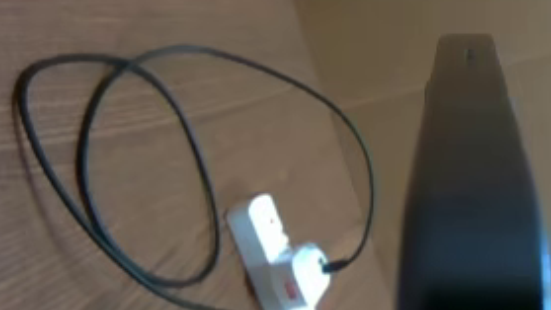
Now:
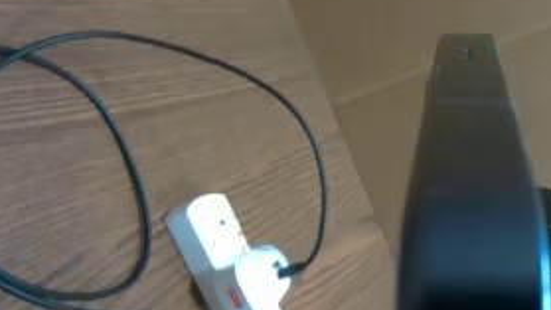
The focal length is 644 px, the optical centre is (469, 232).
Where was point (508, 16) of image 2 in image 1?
[502, 45]
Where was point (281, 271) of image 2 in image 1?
[324, 267]
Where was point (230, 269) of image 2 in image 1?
[285, 263]
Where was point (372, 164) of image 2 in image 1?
[364, 170]
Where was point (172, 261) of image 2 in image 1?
[232, 255]
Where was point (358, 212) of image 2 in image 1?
[352, 213]
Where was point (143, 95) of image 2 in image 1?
[205, 102]
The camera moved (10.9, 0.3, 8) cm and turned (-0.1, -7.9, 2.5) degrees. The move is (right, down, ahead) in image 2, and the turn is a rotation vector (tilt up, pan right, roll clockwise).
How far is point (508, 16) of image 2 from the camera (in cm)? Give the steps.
In image 1: (502, 45)
Lens distortion: small
With the camera's turn undone = (502, 45) rotated by (0.1, 7.9, -2.5) degrees = (584, 38)
Disparity in x = 584 - 508 = 76 px
Pixels from centre = 584 - 469 = 115 px
Depth = (focal length * move right - pixels from centre * move ahead) / disparity = (644 * 10.9 - 115 * 8) / 76 = (7019.6 - 920) / 76 = 6099.6 / 76 = 80.3 cm
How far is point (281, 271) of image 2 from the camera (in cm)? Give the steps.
In image 1: (324, 267)
Lens distortion: small
With the camera's turn undone = (324, 267) rotated by (0.1, 7.9, -2.5) degrees = (417, 269)
Disparity in x = 417 - 281 = 136 px
Pixels from centre = 417 - 469 = -52 px
Depth = (focal length * move right - pixels from centre * move ahead) / disparity = (644 * 10.9 - (-52) * 8) / 136 = (7019.6 - (-416)) / 136 = 7435.6 / 136 = 54.7 cm
